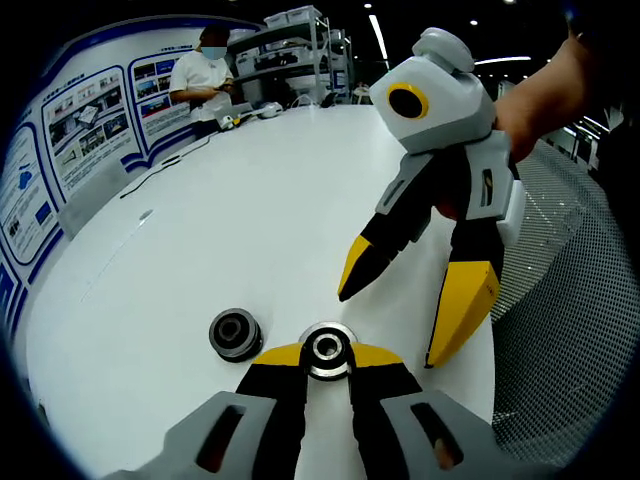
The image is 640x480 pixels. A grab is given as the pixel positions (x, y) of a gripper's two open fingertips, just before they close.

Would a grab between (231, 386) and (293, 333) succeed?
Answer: No

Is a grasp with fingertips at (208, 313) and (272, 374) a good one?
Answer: Yes

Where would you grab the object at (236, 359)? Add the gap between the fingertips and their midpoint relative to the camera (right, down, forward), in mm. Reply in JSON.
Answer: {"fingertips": [[212, 365], [264, 311]], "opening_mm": 66, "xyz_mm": [-70, 75, 150]}

